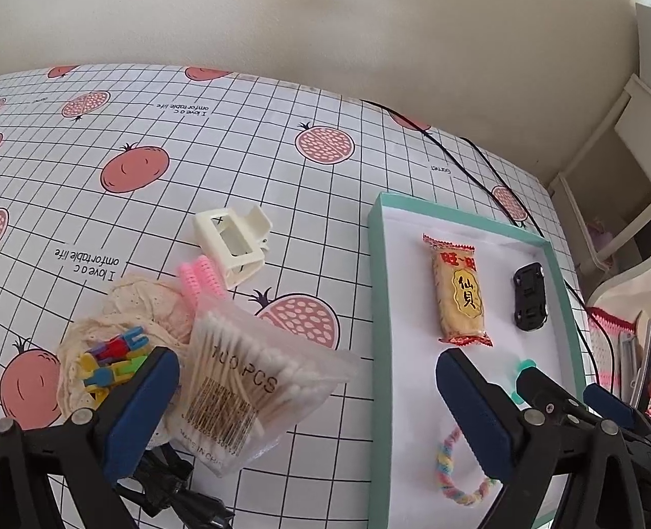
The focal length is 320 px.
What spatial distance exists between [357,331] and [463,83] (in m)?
0.431

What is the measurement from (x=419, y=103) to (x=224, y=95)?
308mm

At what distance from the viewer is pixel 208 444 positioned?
0.122 meters

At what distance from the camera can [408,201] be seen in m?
0.268

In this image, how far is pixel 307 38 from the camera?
38.2cm

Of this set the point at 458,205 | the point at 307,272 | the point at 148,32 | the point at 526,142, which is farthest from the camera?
the point at 526,142

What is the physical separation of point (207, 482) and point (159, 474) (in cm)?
3.6

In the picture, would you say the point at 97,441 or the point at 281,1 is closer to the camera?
the point at 97,441

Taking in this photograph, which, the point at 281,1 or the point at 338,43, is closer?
the point at 281,1

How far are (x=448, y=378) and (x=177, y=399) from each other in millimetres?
123

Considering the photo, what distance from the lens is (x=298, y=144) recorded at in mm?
314

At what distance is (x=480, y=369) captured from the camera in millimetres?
230

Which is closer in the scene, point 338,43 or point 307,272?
point 307,272

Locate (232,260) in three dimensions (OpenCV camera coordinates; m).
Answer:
(-0.059, -0.003, 0.196)

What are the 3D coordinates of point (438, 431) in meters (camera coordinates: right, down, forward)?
(0.085, 0.122, 0.197)

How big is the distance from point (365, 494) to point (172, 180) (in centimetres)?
29.4

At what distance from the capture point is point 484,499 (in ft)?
0.572

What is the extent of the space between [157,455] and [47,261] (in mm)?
180

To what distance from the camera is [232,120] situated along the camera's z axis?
311mm

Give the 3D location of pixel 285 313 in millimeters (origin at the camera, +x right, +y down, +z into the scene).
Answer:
(-28, 34, 219)

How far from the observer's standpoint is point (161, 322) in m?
0.166

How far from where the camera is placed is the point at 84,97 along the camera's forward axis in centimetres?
28.6

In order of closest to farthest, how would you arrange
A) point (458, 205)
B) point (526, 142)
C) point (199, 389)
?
point (199, 389), point (458, 205), point (526, 142)
